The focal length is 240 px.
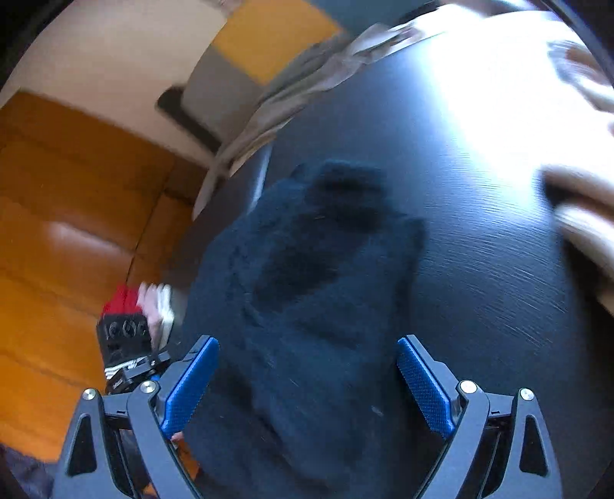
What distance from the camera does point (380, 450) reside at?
97mm

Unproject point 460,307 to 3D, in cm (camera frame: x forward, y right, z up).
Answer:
(10.1, 7.9, -2.0)

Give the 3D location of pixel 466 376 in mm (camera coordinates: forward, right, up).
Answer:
(86, 77, -52)

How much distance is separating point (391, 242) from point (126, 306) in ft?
2.186

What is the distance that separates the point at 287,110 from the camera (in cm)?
59.9

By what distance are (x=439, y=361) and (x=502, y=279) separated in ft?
0.172

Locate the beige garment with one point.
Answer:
[583,215]

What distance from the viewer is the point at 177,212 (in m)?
1.298

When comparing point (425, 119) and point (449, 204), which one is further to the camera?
point (425, 119)

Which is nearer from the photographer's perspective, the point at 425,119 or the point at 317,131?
the point at 425,119

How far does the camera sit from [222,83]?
725 mm

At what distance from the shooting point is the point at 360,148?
0.203m

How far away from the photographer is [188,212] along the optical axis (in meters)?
1.344

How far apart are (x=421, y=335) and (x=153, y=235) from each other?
56.93 inches

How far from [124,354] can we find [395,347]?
0.289m

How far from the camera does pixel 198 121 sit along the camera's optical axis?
931mm

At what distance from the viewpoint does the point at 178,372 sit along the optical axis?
0.086m

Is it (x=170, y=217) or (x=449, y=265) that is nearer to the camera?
(x=449, y=265)
